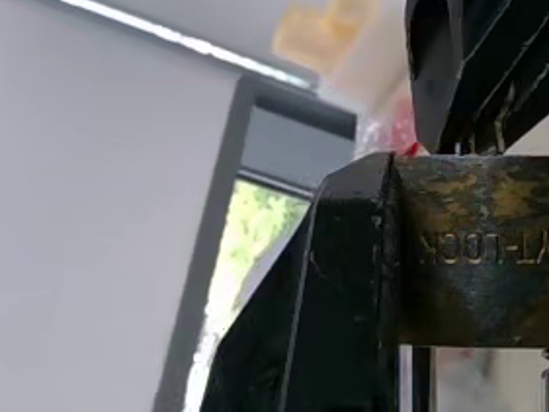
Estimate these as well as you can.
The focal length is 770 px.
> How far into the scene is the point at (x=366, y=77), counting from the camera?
65.5cm
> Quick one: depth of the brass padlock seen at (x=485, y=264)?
8.9cm
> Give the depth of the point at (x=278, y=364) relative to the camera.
6.7cm
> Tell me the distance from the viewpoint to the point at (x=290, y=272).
7.6cm
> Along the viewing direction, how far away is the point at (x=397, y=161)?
9.3cm
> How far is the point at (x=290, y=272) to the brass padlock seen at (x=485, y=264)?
2.7cm
